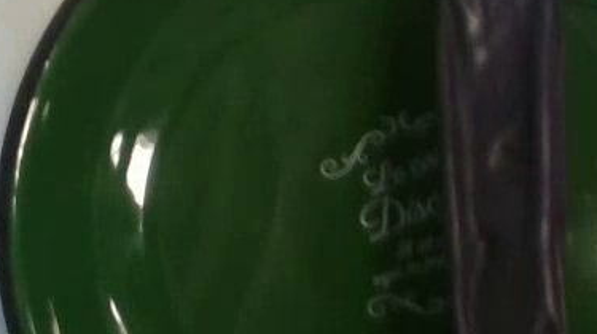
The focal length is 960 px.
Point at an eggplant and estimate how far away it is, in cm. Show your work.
Location: (507, 207)
Edge pixels: (450, 217), (563, 210)
Span in the image = sqrt((563 - 450)^2 + (217 - 210)^2) = 113 px
Actual span: about 2.9 cm
Depth = focal length * actual span / span in the image = 960 * 2.9 / 113 = 24.6 cm
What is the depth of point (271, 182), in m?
0.28
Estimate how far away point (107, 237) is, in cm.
27.6
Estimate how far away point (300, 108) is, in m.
0.29
